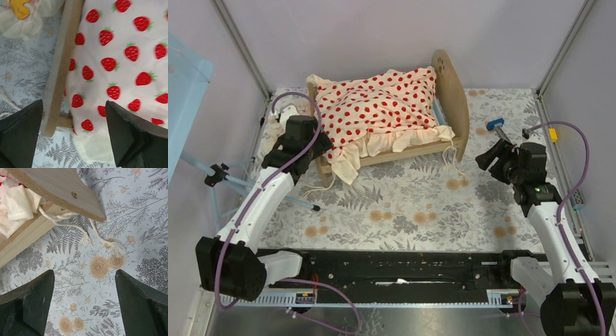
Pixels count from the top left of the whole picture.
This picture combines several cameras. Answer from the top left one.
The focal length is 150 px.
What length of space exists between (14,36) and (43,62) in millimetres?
75

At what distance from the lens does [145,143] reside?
67 millimetres

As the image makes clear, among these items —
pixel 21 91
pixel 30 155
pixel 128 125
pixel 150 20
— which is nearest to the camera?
pixel 128 125

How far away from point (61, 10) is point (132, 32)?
8.80 inches

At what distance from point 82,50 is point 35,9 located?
0.15 m

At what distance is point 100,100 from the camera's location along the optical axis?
0.18m

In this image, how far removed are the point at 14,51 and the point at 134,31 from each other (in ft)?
0.78

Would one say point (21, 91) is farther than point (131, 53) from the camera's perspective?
Yes

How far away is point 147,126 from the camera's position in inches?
3.35

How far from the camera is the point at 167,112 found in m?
0.18

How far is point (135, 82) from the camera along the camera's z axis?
0.17 m

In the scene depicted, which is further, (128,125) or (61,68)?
(61,68)

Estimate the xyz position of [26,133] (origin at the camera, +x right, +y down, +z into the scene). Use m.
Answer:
(-0.040, 0.034, 0.101)

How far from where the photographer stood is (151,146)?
62 mm

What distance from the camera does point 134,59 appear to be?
168 mm

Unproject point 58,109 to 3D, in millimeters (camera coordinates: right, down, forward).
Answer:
(-30, 30, 175)

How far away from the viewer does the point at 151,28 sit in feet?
0.54
